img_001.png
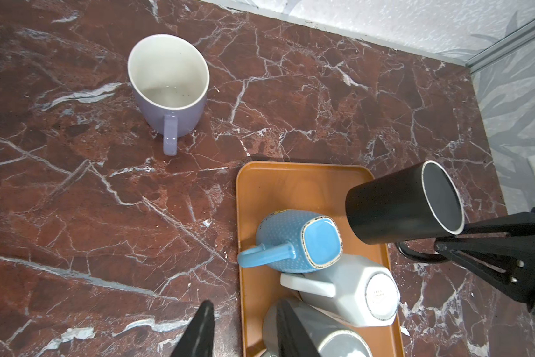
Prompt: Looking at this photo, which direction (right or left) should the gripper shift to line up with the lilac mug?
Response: left

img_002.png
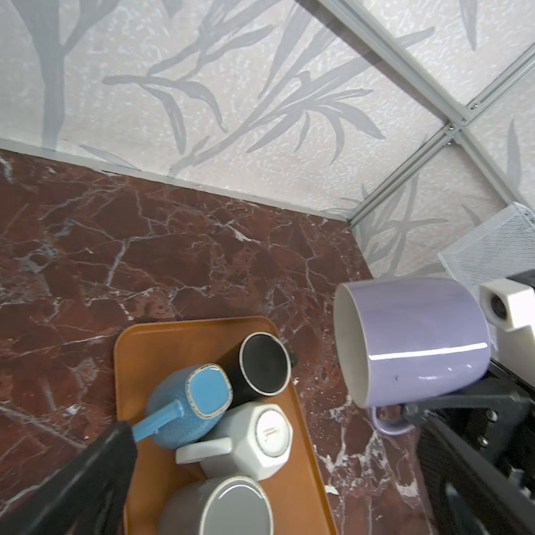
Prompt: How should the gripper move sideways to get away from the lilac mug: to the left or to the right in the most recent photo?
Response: left

